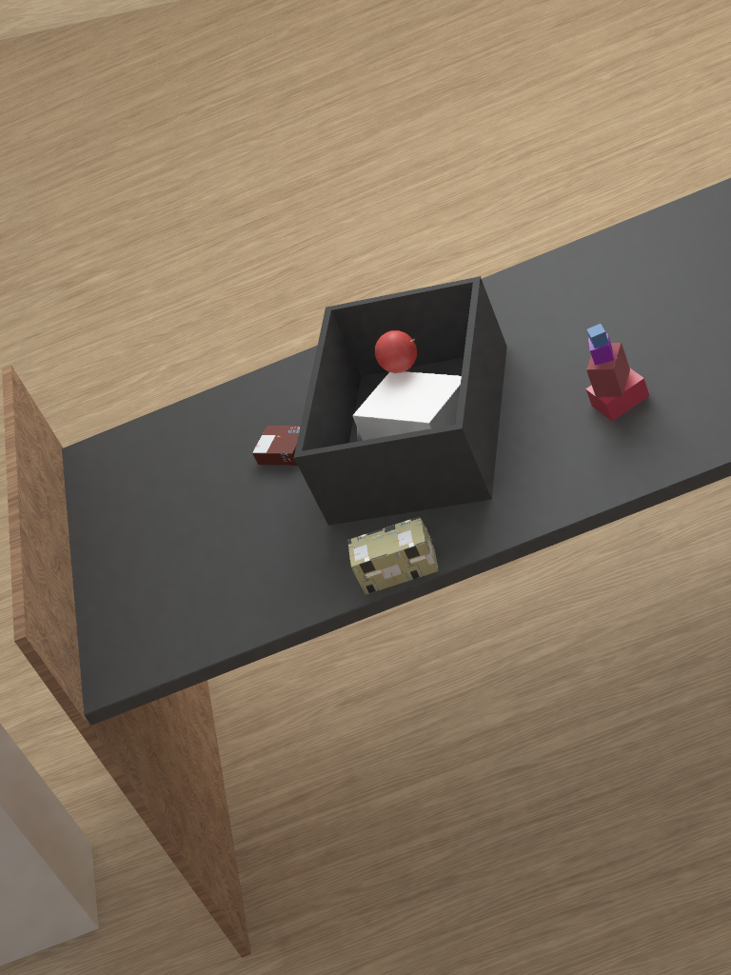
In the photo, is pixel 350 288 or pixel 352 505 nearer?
pixel 352 505

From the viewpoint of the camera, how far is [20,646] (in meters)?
2.92

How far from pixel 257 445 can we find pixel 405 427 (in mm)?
359

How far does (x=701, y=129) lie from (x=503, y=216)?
592 millimetres

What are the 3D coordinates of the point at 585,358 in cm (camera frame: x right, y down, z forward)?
(39.7, -23.3, 326.5)

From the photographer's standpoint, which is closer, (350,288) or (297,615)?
(297,615)

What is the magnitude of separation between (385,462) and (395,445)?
0.04 m

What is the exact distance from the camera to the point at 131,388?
502.1 centimetres

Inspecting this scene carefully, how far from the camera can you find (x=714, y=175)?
480.1 centimetres

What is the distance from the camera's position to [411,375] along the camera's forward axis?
3217 millimetres

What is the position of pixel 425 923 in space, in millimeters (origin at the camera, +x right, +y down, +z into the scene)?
(115, 829, 3445)

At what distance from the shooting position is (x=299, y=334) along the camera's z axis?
4.93 meters

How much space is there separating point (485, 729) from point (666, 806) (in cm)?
44.5

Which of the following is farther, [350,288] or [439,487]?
[350,288]

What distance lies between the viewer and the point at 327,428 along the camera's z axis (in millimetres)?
3221

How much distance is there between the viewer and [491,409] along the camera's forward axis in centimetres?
318.3

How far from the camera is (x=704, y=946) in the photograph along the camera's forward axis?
3210 mm
